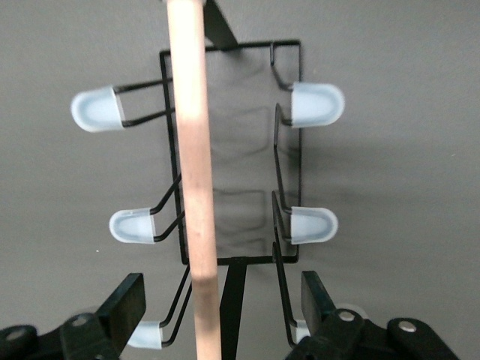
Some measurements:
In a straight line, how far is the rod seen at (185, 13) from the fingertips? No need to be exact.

0.14 metres

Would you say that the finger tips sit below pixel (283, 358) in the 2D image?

no

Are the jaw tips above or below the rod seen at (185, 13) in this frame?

below

